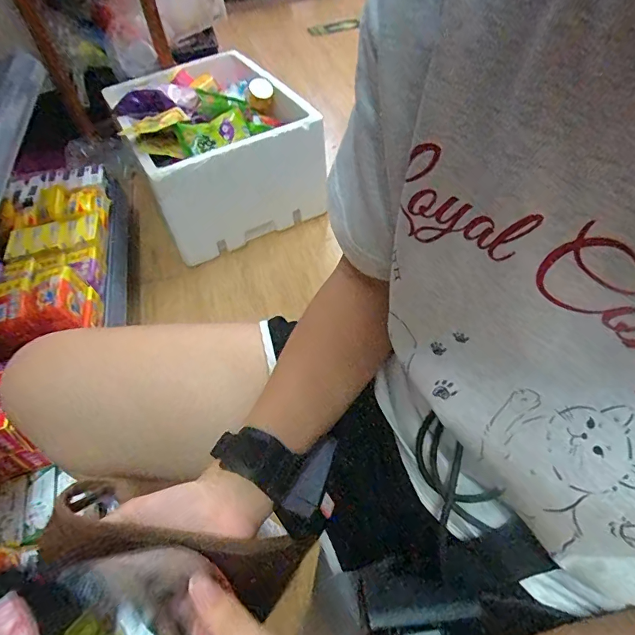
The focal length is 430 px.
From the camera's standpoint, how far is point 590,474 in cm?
19.3

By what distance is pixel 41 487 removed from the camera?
1.928ft

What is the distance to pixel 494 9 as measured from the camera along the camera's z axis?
7.15 inches

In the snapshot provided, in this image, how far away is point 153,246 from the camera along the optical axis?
1.16m

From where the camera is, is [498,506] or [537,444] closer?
[537,444]

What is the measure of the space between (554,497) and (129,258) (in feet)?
3.59

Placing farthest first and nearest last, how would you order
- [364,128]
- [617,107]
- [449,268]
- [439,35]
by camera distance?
[364,128] → [449,268] → [439,35] → [617,107]

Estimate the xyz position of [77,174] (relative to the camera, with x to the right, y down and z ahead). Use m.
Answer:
(-0.609, -0.361, 1.087)

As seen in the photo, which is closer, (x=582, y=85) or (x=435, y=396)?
(x=582, y=85)

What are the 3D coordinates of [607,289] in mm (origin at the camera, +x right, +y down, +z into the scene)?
(124, -12, 187)

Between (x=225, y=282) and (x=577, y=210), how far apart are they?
977mm

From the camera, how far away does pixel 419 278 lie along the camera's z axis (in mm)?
258

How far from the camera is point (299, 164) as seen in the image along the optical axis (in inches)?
44.38

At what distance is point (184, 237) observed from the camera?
3.461 feet

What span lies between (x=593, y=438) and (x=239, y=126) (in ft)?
3.56

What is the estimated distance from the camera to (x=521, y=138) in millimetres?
190

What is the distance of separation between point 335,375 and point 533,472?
0.18m

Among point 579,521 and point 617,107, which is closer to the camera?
point 617,107

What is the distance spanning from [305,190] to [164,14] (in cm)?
86.8

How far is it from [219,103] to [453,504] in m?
1.19

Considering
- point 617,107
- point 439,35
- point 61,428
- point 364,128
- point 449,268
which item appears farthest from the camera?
point 61,428

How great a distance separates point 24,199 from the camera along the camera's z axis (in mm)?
1062

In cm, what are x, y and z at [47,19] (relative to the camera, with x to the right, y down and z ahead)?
(-71.7, -78.9, 113.7)
